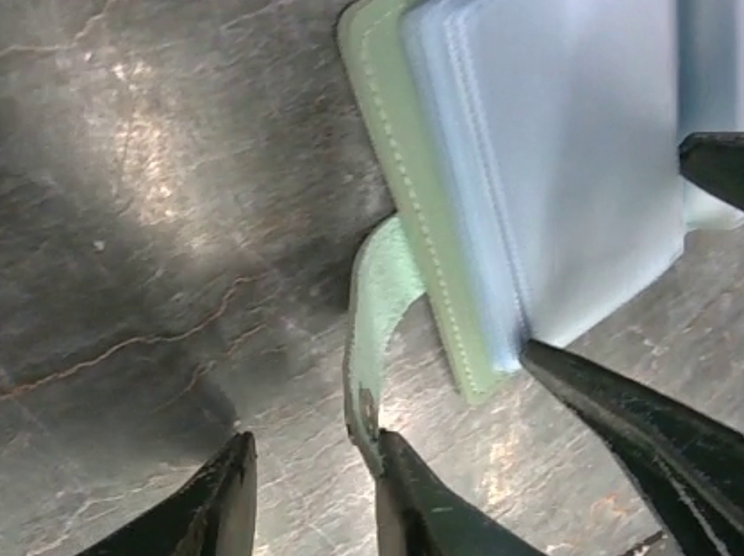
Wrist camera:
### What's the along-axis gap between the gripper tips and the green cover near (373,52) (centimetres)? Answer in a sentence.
Along the gripper's pointing direction, the green cover near (373,52) lies ahead of the fingertips by 4.2 cm.

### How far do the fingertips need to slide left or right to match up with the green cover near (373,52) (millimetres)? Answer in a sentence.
The lateral shift required before the jaws line up with the green cover near (373,52) is 11 mm right.

